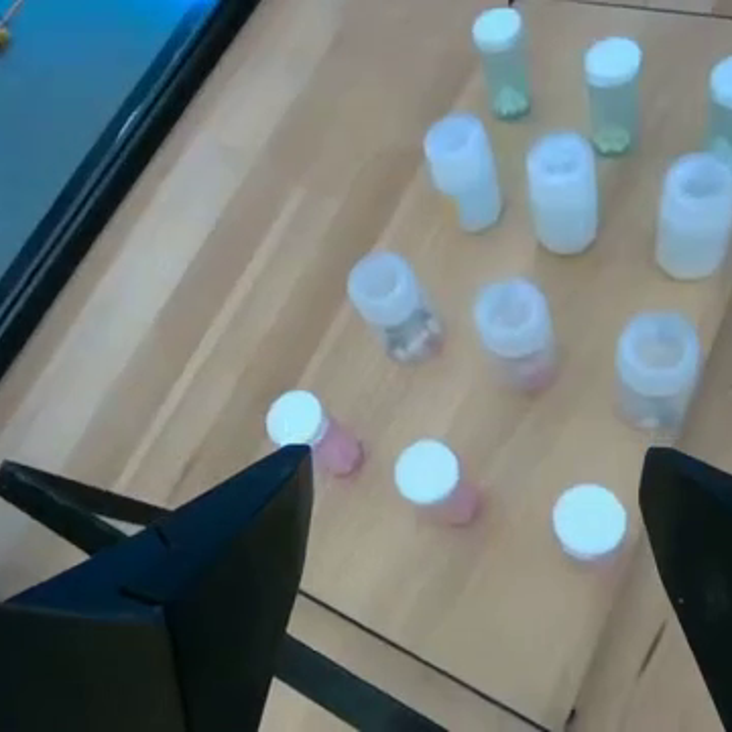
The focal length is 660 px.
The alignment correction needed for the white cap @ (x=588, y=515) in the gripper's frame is 5.3 centimetres right and 7.8 centimetres down.
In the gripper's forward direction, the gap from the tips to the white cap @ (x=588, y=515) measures 11.5 centimetres.
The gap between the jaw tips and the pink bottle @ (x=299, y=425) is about 19.2 centimetres.
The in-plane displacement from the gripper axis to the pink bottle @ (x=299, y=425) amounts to 6.3 centimetres left and 6.7 centimetres down.
